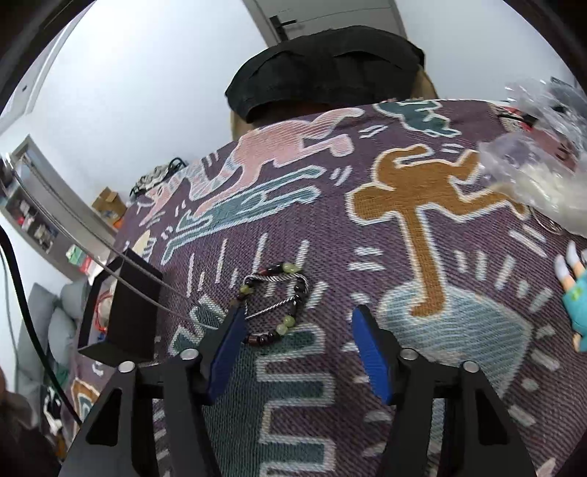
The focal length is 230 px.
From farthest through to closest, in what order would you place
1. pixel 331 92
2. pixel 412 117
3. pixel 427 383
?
pixel 331 92 > pixel 412 117 > pixel 427 383

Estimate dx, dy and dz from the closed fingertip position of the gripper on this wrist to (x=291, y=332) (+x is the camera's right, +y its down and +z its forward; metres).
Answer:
(-0.005, 0.018, 0.020)

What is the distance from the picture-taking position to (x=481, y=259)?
121 millimetres

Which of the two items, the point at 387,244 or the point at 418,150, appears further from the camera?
the point at 418,150

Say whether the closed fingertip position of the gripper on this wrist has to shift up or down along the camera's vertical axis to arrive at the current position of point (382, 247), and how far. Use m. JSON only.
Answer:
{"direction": "up", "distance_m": 0.041}

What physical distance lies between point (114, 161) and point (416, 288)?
95.73 inches

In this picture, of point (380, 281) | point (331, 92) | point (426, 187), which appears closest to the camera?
point (380, 281)

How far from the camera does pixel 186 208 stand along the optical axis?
324 millimetres

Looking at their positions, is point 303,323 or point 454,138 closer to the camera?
point 303,323

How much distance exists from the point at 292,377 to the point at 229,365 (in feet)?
0.207

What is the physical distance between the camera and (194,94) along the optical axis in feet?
3.857

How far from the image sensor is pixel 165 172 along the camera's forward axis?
153.3cm

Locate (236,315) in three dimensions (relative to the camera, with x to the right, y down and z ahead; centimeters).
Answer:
(-2.9, 3.1, 10.5)

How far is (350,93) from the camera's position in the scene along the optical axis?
0.382 metres

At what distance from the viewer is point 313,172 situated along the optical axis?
24.6 cm

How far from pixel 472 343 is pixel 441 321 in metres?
0.026

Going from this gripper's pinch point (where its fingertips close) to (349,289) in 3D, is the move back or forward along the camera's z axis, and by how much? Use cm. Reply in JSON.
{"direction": "forward", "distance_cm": 2.3}

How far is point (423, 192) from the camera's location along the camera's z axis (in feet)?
0.569

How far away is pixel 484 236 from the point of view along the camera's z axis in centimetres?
12.9

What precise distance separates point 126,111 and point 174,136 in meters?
0.521

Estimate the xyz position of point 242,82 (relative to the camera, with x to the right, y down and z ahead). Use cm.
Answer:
(-13.2, -41.5, 42.5)

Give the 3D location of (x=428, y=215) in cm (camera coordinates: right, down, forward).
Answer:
(10.6, -3.0, 15.9)

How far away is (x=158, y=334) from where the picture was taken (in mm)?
195

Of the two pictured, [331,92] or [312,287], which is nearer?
[312,287]

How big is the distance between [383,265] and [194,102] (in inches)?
67.78

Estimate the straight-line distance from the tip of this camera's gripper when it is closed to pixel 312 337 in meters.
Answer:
0.025

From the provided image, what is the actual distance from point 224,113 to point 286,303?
5.387ft
